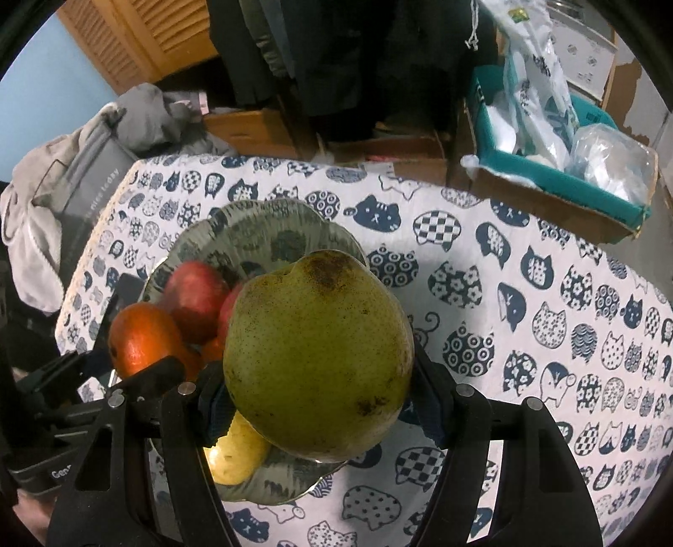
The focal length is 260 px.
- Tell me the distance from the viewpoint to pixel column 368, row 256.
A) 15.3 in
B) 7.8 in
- B
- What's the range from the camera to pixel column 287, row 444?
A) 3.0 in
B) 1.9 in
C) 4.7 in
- A
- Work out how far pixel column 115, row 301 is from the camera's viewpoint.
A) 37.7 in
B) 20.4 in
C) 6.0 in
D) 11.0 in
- D
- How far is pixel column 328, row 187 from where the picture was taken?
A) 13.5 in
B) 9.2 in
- B
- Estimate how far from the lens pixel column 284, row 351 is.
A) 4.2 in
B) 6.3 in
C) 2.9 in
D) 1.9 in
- C
